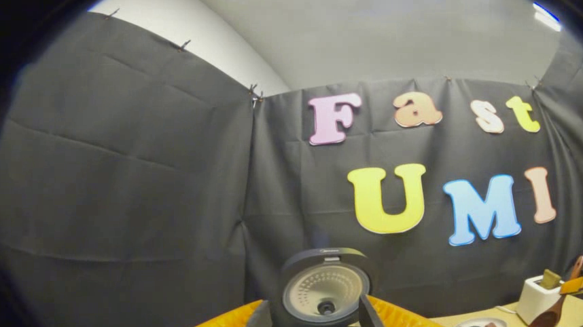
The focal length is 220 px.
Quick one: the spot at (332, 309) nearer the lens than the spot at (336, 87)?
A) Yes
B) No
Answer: A)
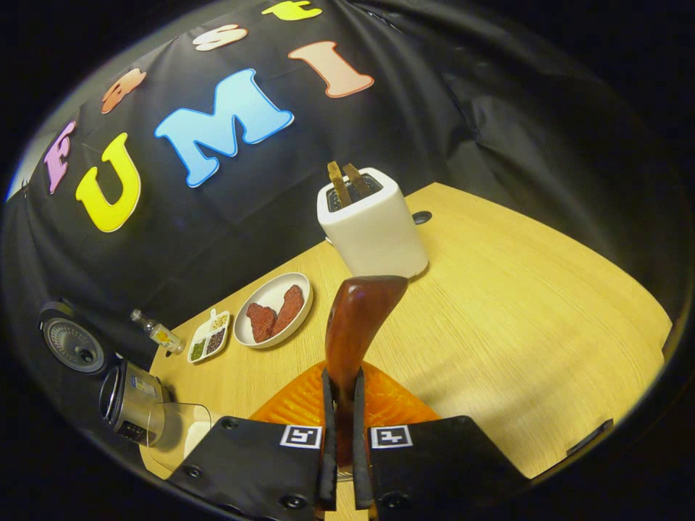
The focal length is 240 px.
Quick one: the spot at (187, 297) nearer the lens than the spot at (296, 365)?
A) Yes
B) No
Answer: B)
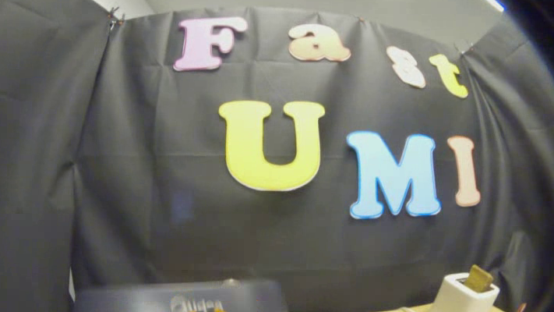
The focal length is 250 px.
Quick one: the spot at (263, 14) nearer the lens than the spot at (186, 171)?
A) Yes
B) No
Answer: B)
